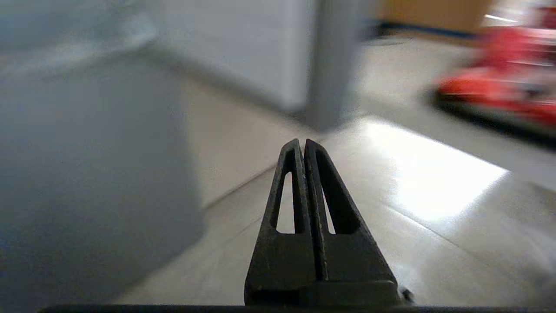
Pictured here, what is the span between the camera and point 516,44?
0.434 metres

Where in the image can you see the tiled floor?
(412, 183)
